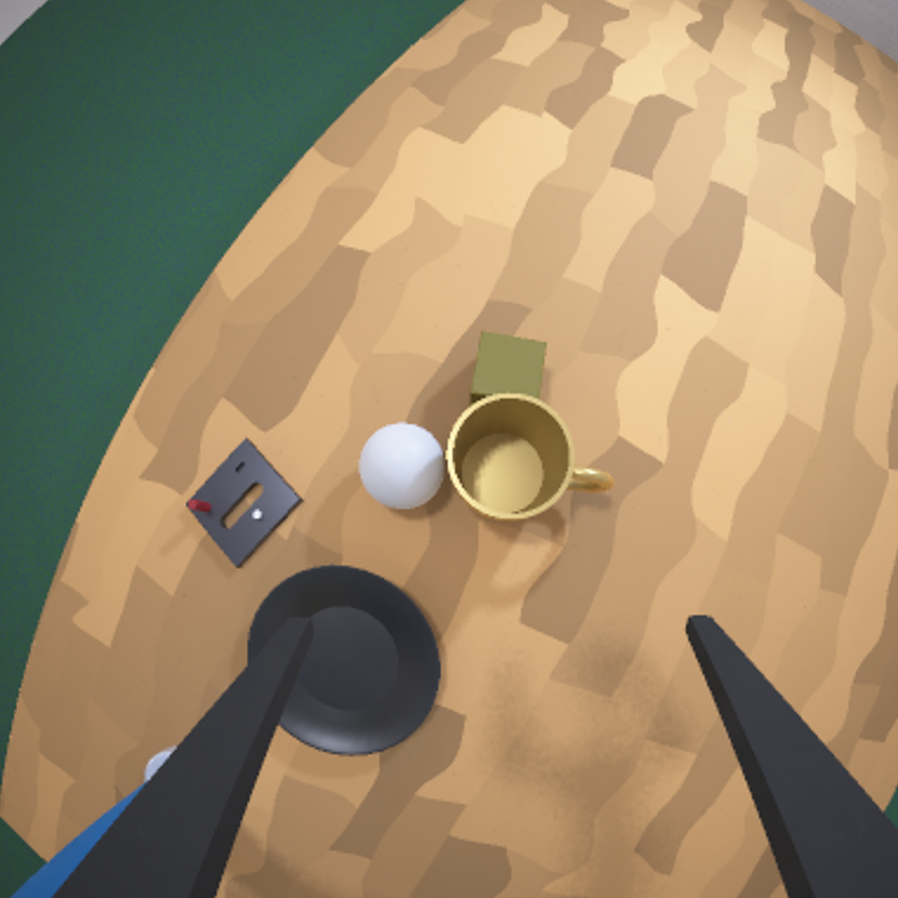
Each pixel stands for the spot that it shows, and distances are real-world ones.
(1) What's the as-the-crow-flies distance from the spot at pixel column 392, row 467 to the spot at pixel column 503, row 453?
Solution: 4 inches
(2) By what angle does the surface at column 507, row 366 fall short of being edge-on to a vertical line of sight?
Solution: 90 degrees
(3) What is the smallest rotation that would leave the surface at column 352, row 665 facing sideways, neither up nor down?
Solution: 90 degrees
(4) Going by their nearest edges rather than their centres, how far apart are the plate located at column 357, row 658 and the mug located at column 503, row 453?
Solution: 3 inches
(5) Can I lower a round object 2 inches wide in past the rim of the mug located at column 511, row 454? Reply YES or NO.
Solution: YES
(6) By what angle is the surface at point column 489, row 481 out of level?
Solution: 0 degrees
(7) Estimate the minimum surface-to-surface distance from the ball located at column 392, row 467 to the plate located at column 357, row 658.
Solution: 2 inches
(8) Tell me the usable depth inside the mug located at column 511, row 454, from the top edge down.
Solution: 3 inches
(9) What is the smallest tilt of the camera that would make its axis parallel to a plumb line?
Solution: 11 degrees
